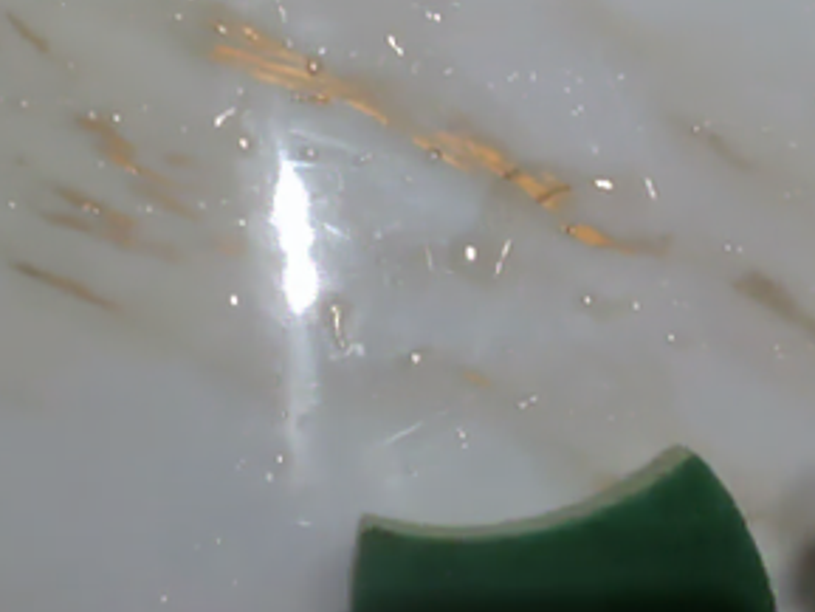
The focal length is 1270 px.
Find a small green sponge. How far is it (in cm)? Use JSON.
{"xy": [613, 582], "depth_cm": 30.1}
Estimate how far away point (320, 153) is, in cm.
32.5
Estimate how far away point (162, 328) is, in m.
0.324
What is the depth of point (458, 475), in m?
0.326
